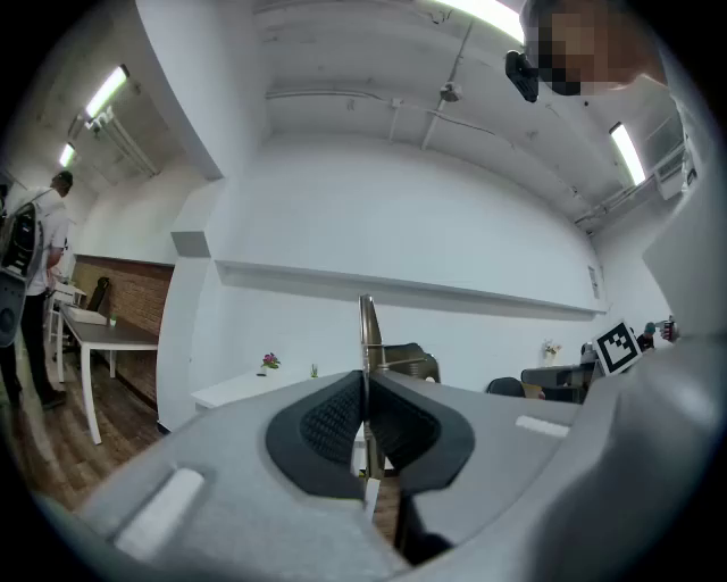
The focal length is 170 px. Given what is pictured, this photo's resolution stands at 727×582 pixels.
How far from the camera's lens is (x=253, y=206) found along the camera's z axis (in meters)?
1.177

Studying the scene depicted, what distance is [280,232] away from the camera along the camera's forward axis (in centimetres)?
114.0

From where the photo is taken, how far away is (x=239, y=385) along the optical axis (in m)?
0.704

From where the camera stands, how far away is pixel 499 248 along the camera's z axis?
1.372 m

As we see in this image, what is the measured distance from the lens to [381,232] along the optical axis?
48.61 inches

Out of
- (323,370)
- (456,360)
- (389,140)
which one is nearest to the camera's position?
(323,370)

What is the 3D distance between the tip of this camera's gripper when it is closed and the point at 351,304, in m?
1.137

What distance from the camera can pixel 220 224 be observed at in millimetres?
1041

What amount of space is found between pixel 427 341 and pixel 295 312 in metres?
1.004

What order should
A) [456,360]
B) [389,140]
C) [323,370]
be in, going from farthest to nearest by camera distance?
[389,140] → [456,360] → [323,370]

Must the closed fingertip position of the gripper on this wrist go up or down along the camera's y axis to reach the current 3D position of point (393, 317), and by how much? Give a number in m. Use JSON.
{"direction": "down", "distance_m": 0.162}

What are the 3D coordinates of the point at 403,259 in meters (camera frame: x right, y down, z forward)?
(0.286, -0.208, 1.196)

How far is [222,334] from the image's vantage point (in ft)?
3.432

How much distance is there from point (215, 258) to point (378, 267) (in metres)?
1.211

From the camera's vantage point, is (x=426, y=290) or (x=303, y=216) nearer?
(x=303, y=216)

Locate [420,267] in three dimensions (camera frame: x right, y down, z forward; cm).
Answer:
(41.1, -15.3, 119.6)

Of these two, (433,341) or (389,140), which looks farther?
(389,140)

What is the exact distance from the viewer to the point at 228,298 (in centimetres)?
112.6

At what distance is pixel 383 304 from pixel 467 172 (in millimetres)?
1912

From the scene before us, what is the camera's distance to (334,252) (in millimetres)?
1146

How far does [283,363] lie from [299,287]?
0.556 meters

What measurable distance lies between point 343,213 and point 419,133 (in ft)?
4.457

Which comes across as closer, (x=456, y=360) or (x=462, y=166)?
(x=456, y=360)

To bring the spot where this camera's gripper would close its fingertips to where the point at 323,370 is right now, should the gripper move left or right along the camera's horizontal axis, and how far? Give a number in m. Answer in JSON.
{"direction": "left", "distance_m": 0.285}

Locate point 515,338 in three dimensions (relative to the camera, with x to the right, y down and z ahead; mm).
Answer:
(1499, 490, 1338)

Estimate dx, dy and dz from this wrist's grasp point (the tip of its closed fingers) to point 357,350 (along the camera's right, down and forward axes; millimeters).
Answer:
(-54, 379, 1044)

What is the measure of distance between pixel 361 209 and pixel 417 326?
3.297ft
